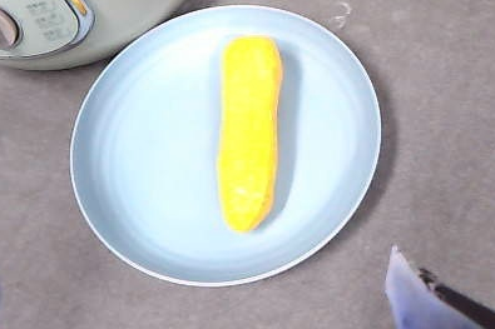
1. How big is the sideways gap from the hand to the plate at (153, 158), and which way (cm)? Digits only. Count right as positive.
-3.0
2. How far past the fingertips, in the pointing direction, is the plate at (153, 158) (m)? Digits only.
0.246
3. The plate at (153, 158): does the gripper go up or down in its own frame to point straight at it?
down
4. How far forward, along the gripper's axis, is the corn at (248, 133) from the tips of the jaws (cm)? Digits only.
21.0
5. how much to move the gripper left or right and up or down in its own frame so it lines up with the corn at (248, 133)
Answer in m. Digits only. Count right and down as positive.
(+0.031, +0.031)
